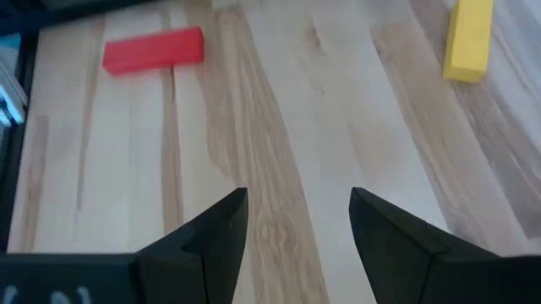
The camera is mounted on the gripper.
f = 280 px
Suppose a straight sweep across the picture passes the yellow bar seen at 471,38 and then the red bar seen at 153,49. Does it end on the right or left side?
left
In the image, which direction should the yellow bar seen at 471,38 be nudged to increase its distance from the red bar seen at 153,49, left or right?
right
